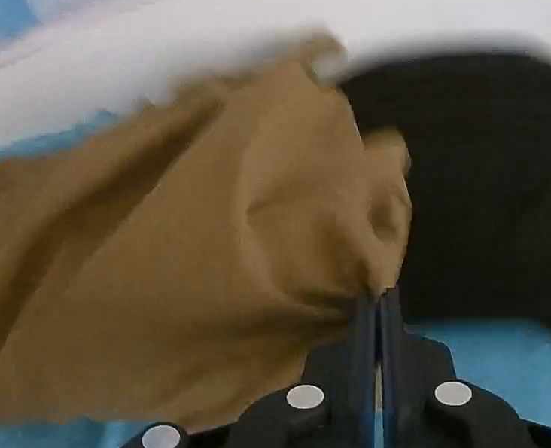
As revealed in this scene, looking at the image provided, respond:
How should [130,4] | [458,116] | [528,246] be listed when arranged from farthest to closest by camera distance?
1. [130,4]
2. [458,116]
3. [528,246]

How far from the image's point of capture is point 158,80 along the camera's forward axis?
0.385 m

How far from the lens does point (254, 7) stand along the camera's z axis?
322 millimetres

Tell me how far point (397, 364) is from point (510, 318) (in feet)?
0.407

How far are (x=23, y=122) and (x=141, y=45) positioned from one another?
19.2cm

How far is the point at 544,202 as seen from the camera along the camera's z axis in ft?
0.657

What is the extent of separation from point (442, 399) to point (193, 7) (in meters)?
0.336

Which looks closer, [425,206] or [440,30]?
[425,206]

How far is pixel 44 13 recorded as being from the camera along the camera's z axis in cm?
35.3

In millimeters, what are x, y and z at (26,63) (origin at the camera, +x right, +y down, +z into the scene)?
(-255, -149, 395)

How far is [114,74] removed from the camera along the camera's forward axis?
0.388 metres

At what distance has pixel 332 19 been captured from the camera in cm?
31.6

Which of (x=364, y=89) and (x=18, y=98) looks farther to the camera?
(x=18, y=98)

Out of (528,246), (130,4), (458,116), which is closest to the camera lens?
(528,246)

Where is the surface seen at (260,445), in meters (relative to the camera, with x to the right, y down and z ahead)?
(-0.004, 0.036, 0.070)

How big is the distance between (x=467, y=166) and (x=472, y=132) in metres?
0.028

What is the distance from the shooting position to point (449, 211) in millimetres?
212

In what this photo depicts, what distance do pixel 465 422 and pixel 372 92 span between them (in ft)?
0.823

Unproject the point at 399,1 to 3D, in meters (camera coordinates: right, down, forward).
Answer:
(0.083, -0.159, 0.295)

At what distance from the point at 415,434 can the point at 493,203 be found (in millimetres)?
164

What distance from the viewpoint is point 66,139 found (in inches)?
16.73

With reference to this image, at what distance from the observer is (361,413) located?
0.079m
